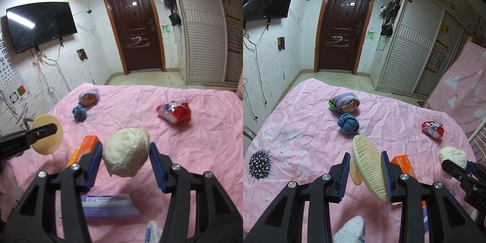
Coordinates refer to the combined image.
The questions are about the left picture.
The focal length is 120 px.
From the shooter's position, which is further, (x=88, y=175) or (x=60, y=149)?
(x=60, y=149)

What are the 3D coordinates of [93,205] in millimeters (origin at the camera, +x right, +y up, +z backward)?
(-33, -101, -108)

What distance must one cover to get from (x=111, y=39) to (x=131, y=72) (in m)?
0.843

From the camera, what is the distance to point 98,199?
0.115m

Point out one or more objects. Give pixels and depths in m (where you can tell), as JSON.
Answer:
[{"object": "wall-mounted television", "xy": [41, 26]}, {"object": "dark brown door", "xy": [138, 35], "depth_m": 1.744}, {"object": "crumpled red wrapper", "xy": [175, 111], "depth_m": 0.178}, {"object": "orange box", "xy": [84, 149], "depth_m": 0.172}, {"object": "purple-and-white packet", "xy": [108, 206], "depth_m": 0.104}, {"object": "eye chart", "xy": [2, 61]}]

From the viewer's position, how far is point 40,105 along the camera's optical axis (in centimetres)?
88.8

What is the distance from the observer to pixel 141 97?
0.270 metres

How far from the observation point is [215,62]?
45.03 inches

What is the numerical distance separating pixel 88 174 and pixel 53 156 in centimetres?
17.7

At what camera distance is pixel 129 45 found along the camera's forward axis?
192.9cm

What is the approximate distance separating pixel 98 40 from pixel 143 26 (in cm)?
91.3

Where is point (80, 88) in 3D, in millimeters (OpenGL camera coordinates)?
(-153, 122, -400)

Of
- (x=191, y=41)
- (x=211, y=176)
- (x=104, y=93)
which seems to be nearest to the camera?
(x=211, y=176)

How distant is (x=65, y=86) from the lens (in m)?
1.200

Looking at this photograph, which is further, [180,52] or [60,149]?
[180,52]

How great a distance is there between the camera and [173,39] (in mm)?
1569

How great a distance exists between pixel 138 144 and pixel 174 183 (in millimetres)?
44

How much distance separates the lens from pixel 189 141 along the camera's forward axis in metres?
0.159
